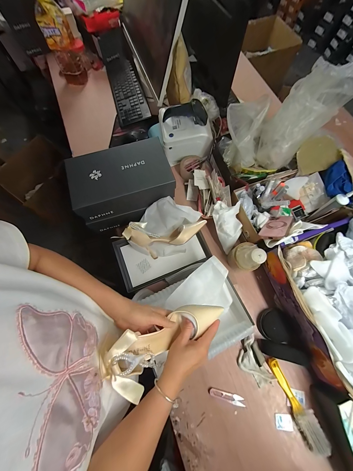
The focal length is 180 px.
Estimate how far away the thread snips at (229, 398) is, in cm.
52.4
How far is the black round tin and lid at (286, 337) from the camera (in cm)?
54.5
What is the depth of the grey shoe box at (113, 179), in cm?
58.2
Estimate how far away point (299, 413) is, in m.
0.492
